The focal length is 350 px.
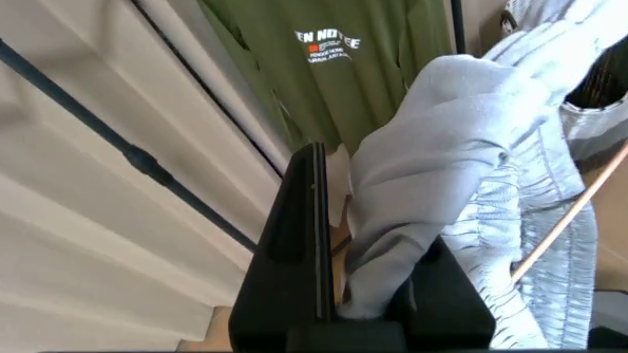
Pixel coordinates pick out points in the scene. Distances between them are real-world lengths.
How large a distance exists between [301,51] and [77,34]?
42.0cm

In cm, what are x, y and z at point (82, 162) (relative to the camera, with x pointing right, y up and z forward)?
(-50.8, 3.2, 74.9)

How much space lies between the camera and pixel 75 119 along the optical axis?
69.1cm

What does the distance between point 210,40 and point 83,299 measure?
74.3 centimetres

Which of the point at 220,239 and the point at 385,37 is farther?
the point at 220,239

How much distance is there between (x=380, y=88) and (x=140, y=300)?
92.9 cm

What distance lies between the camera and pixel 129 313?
1009 millimetres

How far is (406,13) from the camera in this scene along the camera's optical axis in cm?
53.5

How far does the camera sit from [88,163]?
0.760 m

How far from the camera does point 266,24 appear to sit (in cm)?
64.6

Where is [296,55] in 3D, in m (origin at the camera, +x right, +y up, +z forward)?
(-0.036, 0.242, 0.685)

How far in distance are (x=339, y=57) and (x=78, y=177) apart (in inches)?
24.18

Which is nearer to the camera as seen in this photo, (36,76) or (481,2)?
(36,76)

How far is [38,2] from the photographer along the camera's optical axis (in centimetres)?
57.9

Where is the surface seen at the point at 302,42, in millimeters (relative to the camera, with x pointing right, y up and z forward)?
(-23, 255, 653)

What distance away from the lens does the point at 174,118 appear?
2.664 ft

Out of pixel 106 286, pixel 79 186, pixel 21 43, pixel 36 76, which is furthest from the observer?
pixel 106 286

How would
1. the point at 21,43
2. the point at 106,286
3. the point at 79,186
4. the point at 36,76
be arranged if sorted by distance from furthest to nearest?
1. the point at 106,286
2. the point at 79,186
3. the point at 21,43
4. the point at 36,76

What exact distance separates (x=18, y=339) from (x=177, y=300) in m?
0.412

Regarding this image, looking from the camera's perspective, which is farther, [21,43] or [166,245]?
[166,245]

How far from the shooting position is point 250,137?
891mm

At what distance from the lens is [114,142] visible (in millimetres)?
556

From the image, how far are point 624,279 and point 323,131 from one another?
852 millimetres
